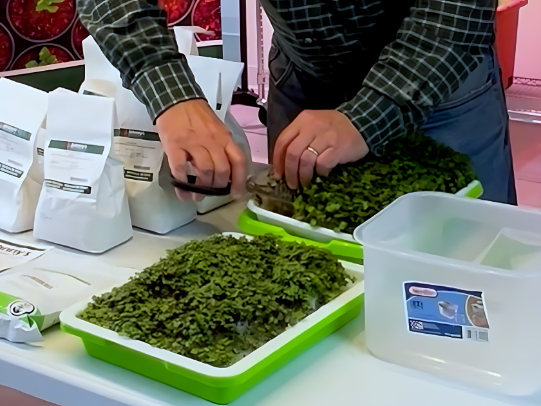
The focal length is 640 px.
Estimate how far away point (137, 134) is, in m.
1.015
